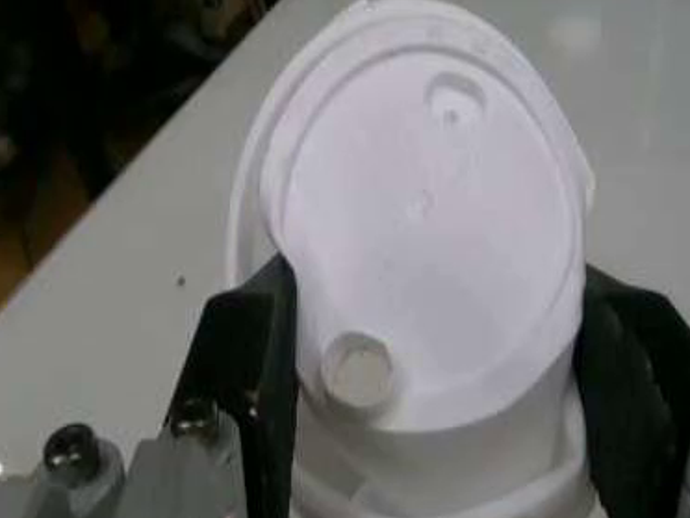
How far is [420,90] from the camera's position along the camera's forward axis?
0.140 metres

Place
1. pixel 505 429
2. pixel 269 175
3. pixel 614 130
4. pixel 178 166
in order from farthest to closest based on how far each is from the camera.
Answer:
pixel 178 166, pixel 614 130, pixel 269 175, pixel 505 429

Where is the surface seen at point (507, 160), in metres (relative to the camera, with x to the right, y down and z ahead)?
(0.036, -0.016, 0.134)

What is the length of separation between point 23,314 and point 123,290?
0.174 feet

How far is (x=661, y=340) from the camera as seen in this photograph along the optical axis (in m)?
0.105

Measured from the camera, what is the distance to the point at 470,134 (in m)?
0.136

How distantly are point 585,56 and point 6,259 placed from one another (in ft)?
5.690

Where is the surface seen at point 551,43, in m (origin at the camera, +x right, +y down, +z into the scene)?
(0.130, -0.101, 0.377)

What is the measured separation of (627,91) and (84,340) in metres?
0.300

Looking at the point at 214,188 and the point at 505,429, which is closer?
the point at 505,429

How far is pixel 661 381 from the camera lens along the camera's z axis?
98 mm

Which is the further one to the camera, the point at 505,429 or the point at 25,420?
the point at 25,420

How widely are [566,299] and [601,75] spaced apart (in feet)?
0.853

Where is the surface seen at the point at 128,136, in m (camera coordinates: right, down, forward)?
(-0.693, -0.294, 1.953)

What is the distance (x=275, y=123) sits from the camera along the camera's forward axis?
0.481 ft

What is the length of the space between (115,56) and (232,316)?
205.1 cm

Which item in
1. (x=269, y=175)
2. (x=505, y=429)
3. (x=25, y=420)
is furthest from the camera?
(x=25, y=420)

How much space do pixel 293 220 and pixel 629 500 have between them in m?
0.079

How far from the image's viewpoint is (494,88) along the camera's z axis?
0.140 metres

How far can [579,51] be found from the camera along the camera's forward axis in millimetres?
365

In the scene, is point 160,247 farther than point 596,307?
Yes

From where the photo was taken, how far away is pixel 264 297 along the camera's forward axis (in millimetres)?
116

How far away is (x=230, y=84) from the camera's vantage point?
16.56 inches
